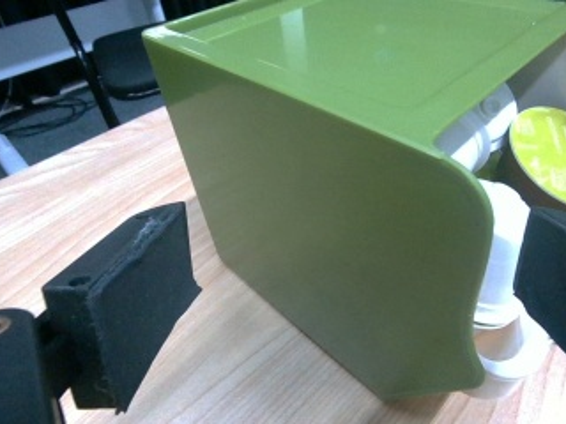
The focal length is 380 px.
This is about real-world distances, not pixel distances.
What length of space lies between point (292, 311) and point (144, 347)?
0.11 m

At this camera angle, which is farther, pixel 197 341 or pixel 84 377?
pixel 197 341

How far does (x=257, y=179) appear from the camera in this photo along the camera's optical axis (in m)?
0.14

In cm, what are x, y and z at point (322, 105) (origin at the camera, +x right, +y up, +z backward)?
(1.0, 2.6, -9.1)

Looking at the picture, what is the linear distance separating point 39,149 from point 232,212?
1.65 meters

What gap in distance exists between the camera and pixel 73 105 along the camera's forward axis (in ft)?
5.66

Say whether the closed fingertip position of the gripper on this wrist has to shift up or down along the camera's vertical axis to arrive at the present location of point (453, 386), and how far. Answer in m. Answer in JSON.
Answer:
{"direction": "down", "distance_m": 0.046}

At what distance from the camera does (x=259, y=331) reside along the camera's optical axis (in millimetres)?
192

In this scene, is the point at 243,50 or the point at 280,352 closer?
the point at 243,50

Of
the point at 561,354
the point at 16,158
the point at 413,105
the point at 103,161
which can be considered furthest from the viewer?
the point at 16,158

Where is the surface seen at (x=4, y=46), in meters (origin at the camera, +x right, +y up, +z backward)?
(-0.969, 0.579, -1.421)

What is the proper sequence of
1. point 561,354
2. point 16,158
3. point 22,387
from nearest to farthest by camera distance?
point 22,387 < point 561,354 < point 16,158

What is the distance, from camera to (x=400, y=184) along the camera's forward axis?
8.3 centimetres

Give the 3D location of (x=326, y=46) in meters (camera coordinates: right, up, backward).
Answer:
(0.015, 0.055, -0.127)

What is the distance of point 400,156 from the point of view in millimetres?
79

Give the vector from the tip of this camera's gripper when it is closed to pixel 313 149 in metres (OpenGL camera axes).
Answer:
(-0.012, 0.023, 0.010)

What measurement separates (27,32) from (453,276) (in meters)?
1.78

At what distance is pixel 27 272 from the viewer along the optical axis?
240mm

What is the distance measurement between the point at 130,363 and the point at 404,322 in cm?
7.5

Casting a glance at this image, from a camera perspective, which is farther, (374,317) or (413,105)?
(374,317)

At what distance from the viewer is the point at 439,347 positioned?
104 mm

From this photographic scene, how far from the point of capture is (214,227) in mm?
201

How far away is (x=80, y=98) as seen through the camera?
1.75 meters

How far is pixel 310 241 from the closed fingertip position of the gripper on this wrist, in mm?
22

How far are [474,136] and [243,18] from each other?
0.343 feet

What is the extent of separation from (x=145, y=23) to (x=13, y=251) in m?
1.70

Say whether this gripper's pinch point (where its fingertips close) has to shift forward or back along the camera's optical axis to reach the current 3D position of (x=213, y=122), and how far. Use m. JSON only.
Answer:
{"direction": "forward", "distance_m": 0.027}
